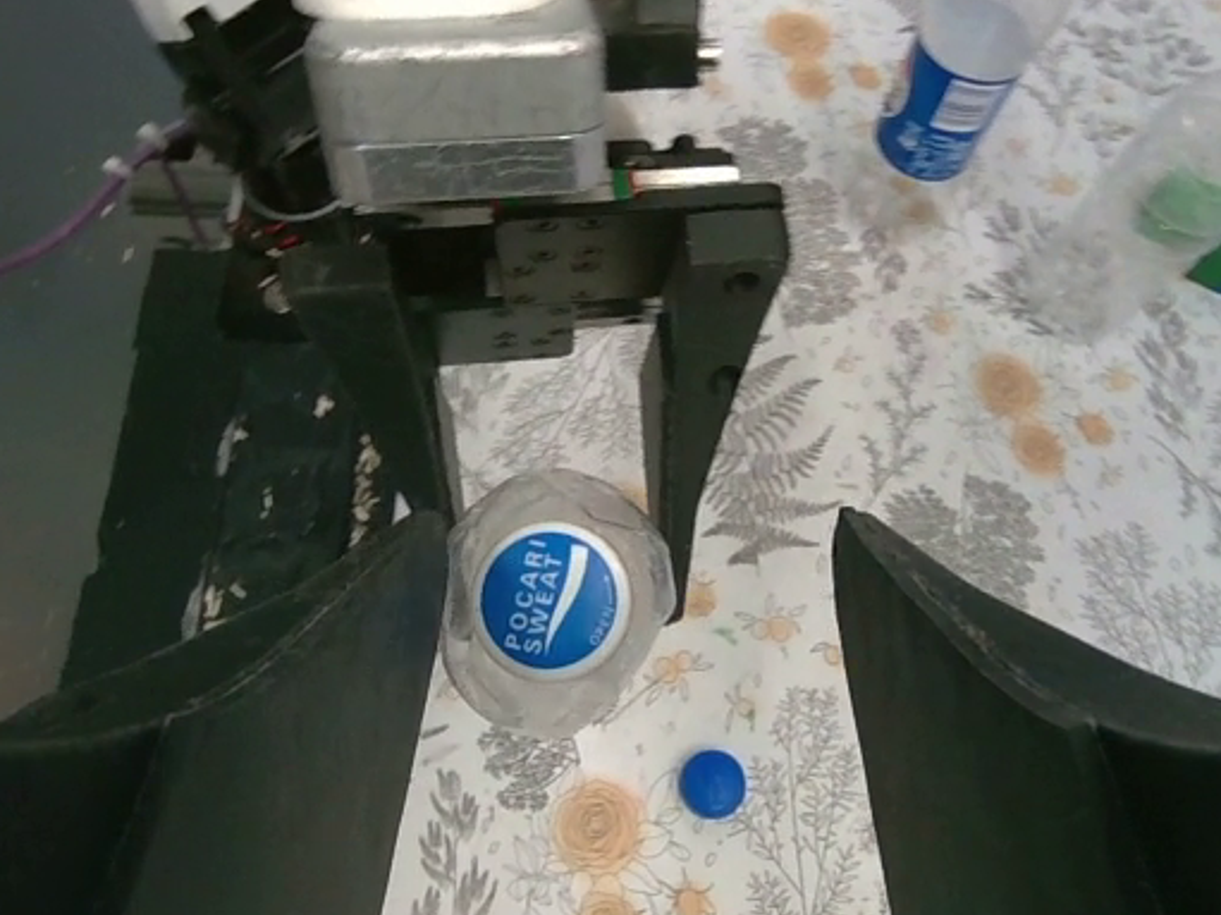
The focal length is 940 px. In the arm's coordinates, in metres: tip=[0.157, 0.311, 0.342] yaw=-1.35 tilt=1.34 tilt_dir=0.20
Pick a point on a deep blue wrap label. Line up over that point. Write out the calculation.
Deep blue wrap label: pixel (937, 113)
Going straight down, the gripper lands at: (628, 576)
Error right in the image ≈ 0.163 m
Error up in the image ≈ 0.293 m
Image right, in the arm's axes = (cos(yaw), sin(yaw)) = (cos(-1.35), sin(-1.35)) = (0.219, -0.976)
Image up, in the arm's axes = (-sin(yaw), cos(yaw)) = (0.976, 0.219)
Move = error right · image right + error up · image up = 0.163 · (0.219, -0.976) + 0.293 · (0.976, 0.219) = (0.322, -0.095) m
Goal = tip + move = (0.157, 0.311) + (0.322, -0.095) = (0.479, 0.216) m
Length of the move = √(0.322² + (-0.095)²) = 0.336 m
Lined up to begin with (within 0.02 m)? 0.336 ≥ 0.02, so no
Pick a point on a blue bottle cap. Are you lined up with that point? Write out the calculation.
Blue bottle cap: pixel (713, 784)
Going straight down, the gripper lands at: (628, 576)
Error right in the image ≈ 0.061 m
Error up in the image ≈ -0.012 m
Image right, in the arm's axes = (cos(yaw), sin(yaw)) = (cos(-1.35), sin(-1.35)) = (0.219, -0.976)
Image up, in the arm's axes = (-sin(yaw), cos(yaw)) = (0.976, 0.219)
Move = error right · image right + error up · image up = 0.061 · (0.219, -0.976) + (-0.012) · (0.976, 0.219) = (0.002, -0.062) m
Goal = tip + move = (0.157, 0.311) + (0.002, -0.062) = (0.159, 0.249) m
Length of the move = √(0.002² + (-0.062)²) = 0.062 m
Lined up (within 0.02 m)? 0.062 ≥ 0.02, so no
